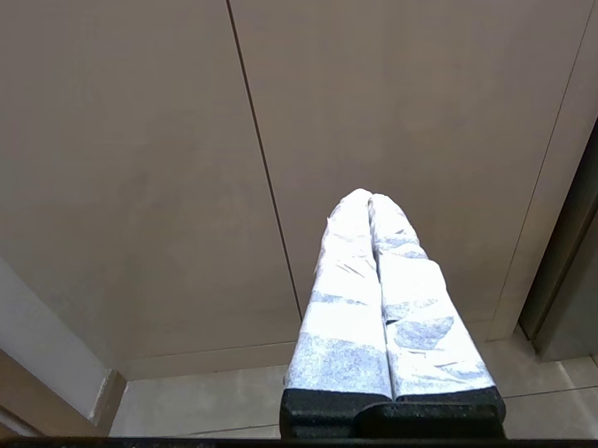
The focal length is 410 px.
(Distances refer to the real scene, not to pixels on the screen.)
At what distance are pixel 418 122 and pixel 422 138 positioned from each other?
2.9 centimetres

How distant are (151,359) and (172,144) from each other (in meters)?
0.64

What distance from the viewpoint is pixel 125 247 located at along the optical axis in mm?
773

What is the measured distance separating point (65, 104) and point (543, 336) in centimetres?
103.2

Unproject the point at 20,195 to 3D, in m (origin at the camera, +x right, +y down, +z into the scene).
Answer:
(-0.451, -0.046, 0.692)

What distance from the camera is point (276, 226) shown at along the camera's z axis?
0.74 metres

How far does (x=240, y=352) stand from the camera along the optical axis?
101.5 centimetres

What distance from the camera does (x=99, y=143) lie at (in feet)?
2.06

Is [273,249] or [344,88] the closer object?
[344,88]

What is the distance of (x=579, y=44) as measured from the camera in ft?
1.71

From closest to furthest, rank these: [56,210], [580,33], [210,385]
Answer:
1. [580,33]
2. [56,210]
3. [210,385]

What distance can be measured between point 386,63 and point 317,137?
145mm

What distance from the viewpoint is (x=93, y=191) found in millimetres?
688

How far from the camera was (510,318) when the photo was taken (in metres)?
0.93

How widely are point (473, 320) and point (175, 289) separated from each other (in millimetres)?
681

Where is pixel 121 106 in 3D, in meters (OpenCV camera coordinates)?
(-0.247, -0.164, 0.588)

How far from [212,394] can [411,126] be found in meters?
0.81

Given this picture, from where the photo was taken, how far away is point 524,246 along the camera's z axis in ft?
2.55

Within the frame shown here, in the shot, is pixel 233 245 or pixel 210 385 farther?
pixel 210 385

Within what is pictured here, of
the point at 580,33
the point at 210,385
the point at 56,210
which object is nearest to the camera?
the point at 580,33

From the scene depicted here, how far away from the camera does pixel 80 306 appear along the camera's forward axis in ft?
2.91

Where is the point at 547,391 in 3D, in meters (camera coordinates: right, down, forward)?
(0.578, 0.389, 0.884)
